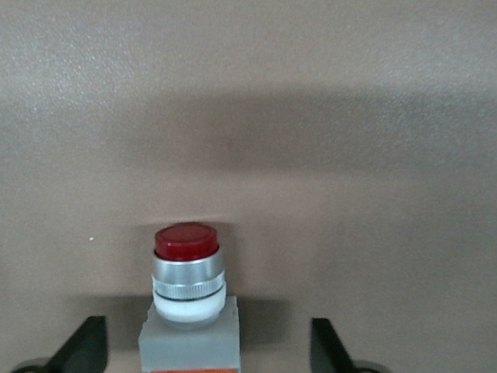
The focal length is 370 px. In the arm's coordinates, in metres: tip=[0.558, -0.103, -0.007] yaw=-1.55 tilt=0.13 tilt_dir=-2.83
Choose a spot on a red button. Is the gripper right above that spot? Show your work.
Red button: at (187, 322)
Spot straight below the gripper: (208, 340)
Gap right in the image ≈ -0.006 m
Gap up in the image ≈ 0.025 m
Image right, in the arm's axes = (cos(yaw), sin(yaw)) = (cos(-1.55), sin(-1.55)) = (0.021, -1.000)
Image up, in the arm's axes = (-sin(yaw), cos(yaw)) = (1.000, 0.021)
Move = gap right × image right + gap up × image up = -0.006 × (0.021, -1.000) + 0.025 × (1.000, 0.021) = (0.025, 0.007) m
New position = tip + move = (0.558, -0.103) + (0.025, 0.007) = (0.583, -0.096) m
Length of the move = √(0.025² + 0.007²) = 0.026 m
Lined up (within 0.02 m)? 0.026 ≥ 0.02, so no
